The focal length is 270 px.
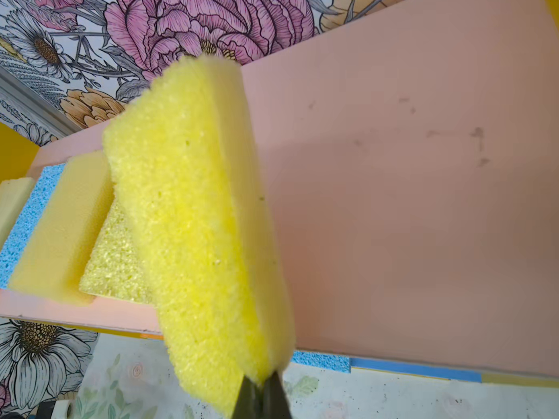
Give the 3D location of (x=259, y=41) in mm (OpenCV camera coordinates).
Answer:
(-32, -230, 416)

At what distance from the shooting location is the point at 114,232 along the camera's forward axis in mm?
177

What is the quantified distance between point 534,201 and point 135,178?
0.144 metres

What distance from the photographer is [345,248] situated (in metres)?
0.125

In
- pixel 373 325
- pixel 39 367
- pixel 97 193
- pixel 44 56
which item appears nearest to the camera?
pixel 373 325

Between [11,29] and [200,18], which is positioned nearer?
[200,18]

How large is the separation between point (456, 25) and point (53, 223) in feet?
0.936

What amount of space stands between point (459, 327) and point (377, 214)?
0.167 feet

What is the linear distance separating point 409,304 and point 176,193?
0.306ft

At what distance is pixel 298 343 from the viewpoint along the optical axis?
0.114 m

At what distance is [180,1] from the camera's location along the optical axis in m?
0.389

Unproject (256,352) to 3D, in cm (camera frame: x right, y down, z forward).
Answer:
(-0.7, 4.1, 7.9)

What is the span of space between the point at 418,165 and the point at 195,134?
102mm

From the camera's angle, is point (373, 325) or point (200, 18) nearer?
point (373, 325)

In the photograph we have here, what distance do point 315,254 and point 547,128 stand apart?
10.2cm

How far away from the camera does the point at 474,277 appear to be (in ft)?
0.333

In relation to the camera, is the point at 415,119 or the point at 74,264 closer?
the point at 415,119

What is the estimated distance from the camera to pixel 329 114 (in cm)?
16.7

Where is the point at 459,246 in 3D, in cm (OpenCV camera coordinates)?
(6.9, 1.4, 10.8)

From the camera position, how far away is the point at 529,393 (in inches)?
14.65

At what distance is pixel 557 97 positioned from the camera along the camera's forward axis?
120mm

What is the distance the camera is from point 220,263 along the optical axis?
0.080 metres

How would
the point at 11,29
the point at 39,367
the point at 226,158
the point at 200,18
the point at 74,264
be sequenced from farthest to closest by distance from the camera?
the point at 39,367, the point at 11,29, the point at 200,18, the point at 74,264, the point at 226,158
